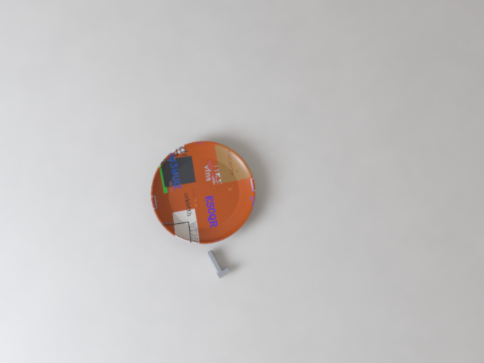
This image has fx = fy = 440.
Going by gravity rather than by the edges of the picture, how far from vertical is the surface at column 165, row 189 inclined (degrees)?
70

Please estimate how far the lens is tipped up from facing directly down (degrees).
11

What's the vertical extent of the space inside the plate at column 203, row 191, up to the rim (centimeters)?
1.1

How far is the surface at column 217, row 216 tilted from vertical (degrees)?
90

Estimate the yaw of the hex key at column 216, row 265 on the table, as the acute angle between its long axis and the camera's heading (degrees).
28

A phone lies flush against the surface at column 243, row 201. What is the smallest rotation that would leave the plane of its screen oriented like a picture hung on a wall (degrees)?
68

